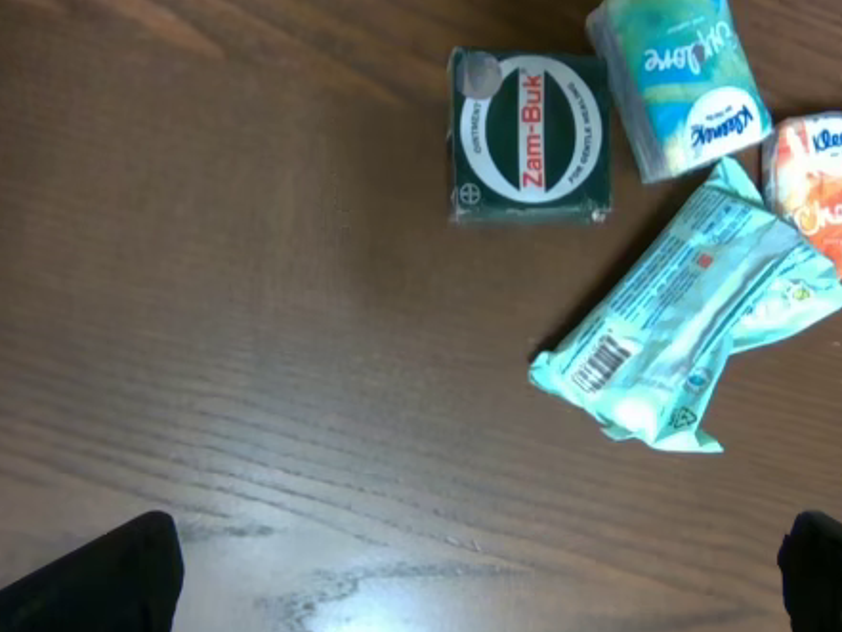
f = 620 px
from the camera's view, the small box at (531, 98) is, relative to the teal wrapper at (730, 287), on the left.
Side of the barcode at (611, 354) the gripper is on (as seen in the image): left
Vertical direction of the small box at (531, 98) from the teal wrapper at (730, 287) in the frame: up
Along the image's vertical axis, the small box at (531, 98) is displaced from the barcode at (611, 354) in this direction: up.
